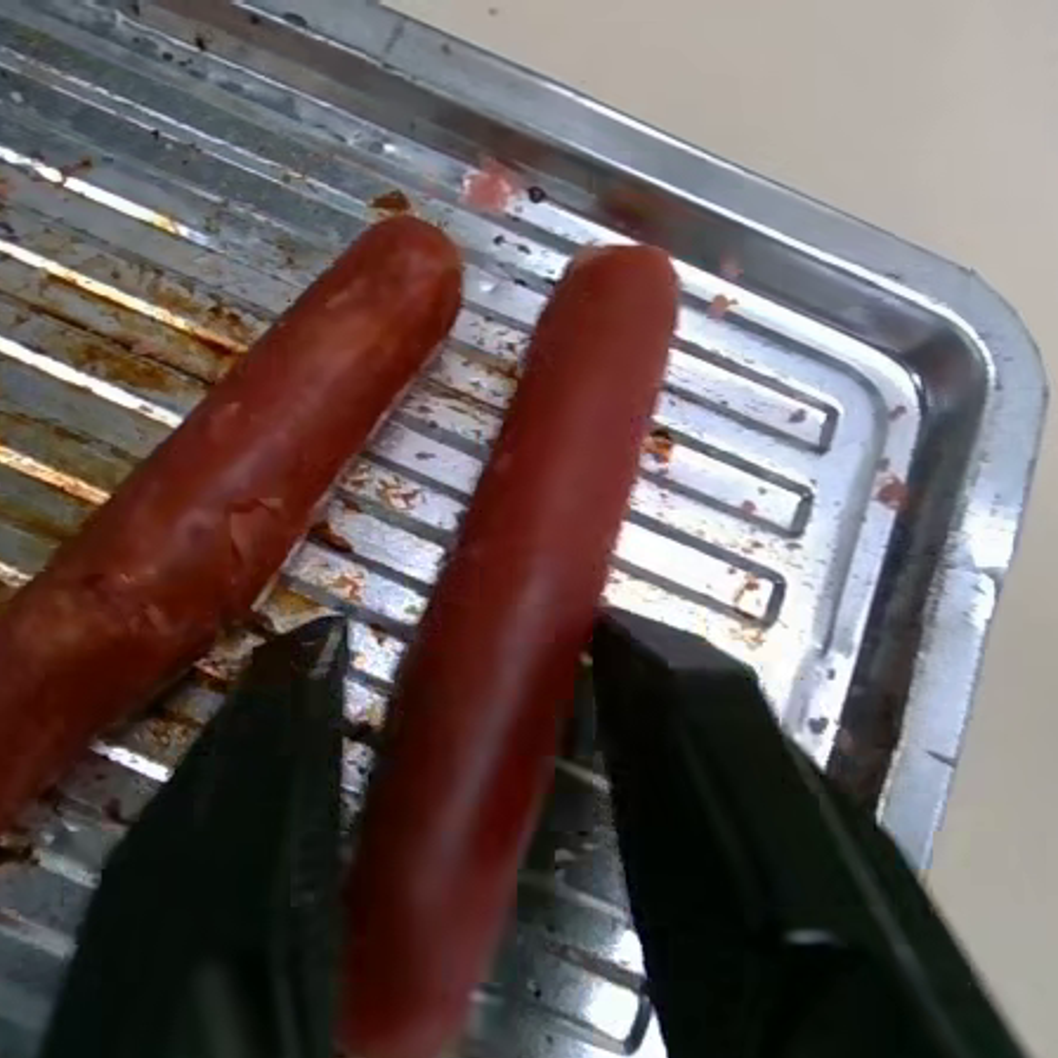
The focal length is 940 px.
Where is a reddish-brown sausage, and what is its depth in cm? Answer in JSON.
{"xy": [183, 549], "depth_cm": 9.9}
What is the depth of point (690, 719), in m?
0.072
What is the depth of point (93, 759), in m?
0.104
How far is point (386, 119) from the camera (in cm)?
13.4
